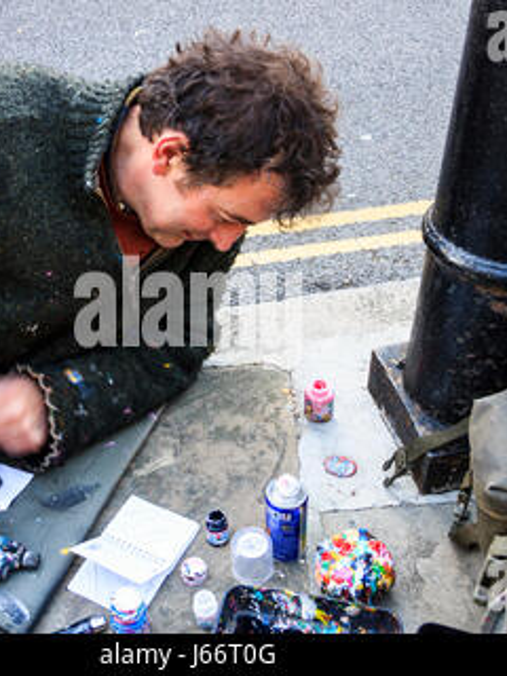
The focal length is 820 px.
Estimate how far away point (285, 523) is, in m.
2.207
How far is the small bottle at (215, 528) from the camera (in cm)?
234.0
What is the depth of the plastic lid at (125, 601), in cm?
201.0
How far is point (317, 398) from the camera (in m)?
2.705
